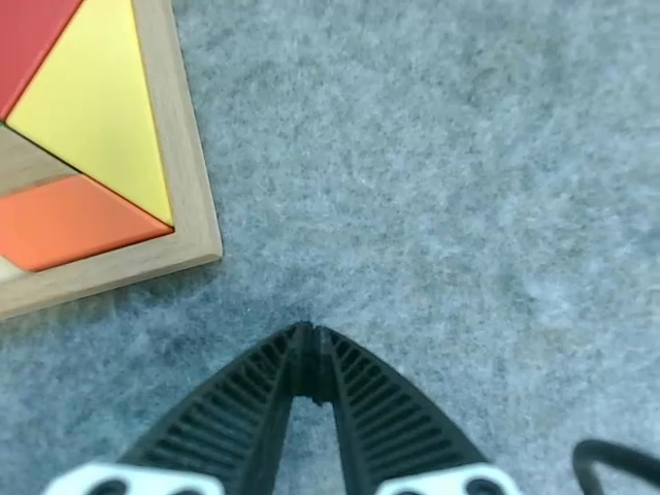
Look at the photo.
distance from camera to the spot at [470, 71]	14.3 centimeters
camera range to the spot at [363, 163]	14.3 centimeters
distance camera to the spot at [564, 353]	12.8 centimeters
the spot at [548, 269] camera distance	13.2 centimeters
